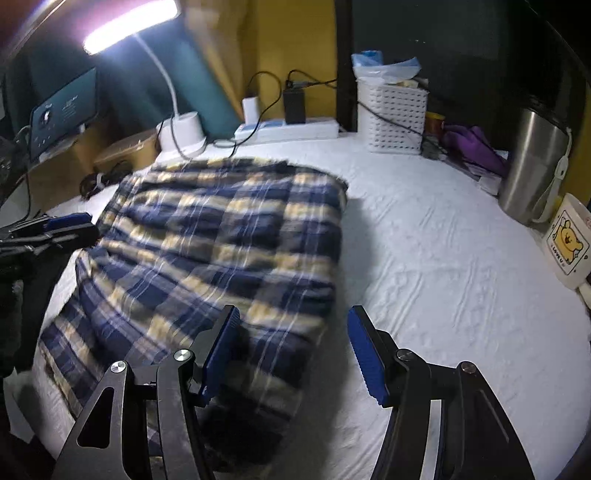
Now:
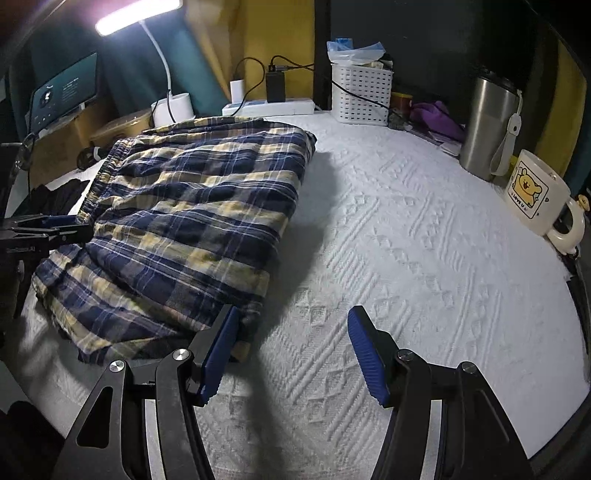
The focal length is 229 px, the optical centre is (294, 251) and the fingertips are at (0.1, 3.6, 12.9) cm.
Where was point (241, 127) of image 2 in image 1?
[260, 170]
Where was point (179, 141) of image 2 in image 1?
[189, 184]
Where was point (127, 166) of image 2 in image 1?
[133, 211]
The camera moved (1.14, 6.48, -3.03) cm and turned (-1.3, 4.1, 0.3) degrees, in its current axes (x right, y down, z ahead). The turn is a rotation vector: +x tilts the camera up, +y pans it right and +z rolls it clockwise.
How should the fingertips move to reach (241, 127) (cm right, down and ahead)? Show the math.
In image 1: (260, 170)
Lens distortion: too large to triangulate
Depth ≈ 22.5 cm
Right of the camera ≈ -6.0 cm
Down from the camera ≈ -14.0 cm
From the fingertips = (right, down, depth) − fingertips = (-6.0, -14.0, 22.5) − (0.1, 3.6, 12.9) = (-6.1, -17.6, 9.6) cm
Would closing now pinch that exact spot? no
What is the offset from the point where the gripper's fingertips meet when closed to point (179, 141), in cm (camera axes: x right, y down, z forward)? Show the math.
In image 1: (189, 184)
Lens distortion: too large to triangulate
Depth ≈ 21.3 cm
Right of the camera ≈ -13.0 cm
Down from the camera ≈ -12.4 cm
From the fingertips = (right, down, depth) − fingertips = (-13.0, -12.4, 21.3) − (0.1, 3.6, 12.9) = (-13.1, -16.0, 8.4) cm
Would closing now pinch that exact spot? no
